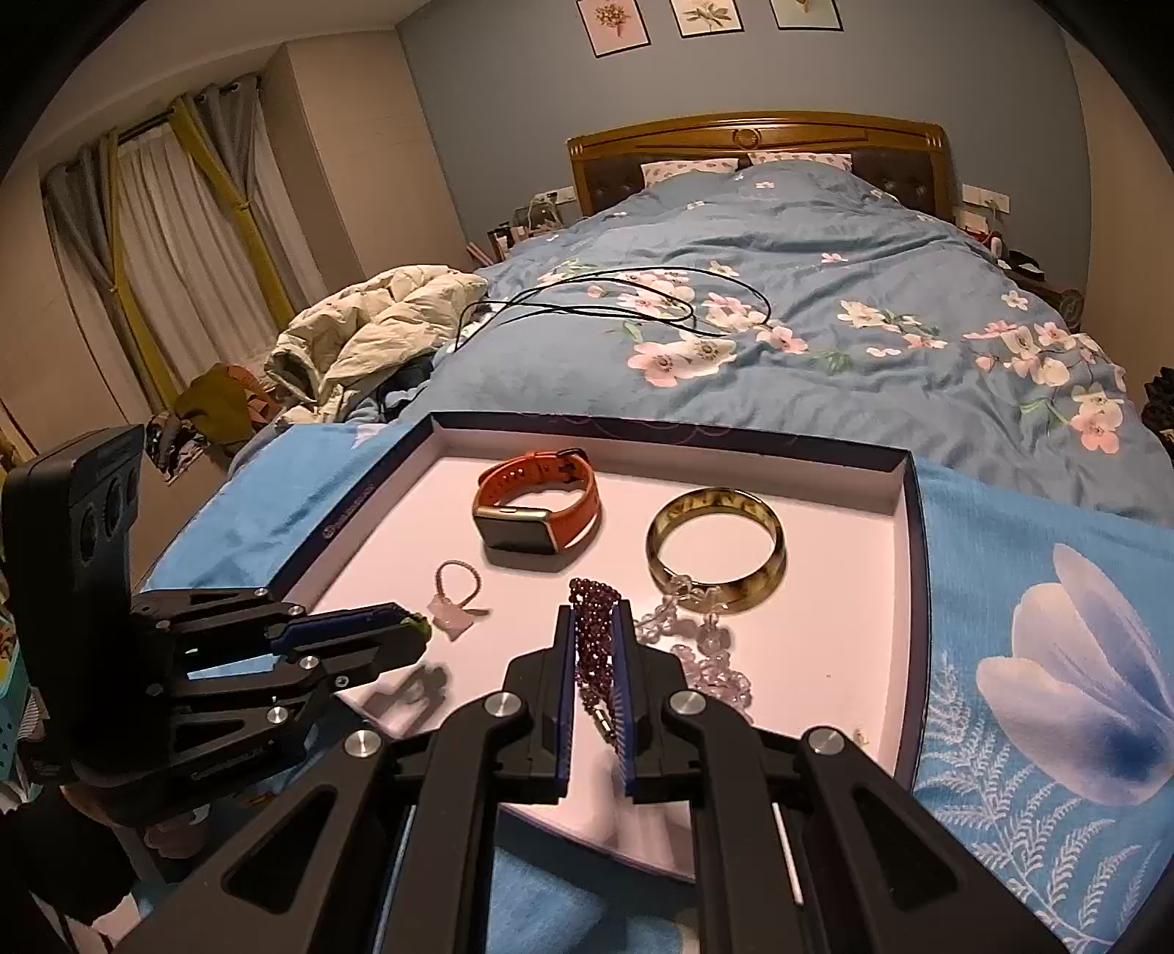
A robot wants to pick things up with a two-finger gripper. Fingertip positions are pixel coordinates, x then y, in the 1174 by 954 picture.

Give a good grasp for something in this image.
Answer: [[464, 538], [614, 475]]

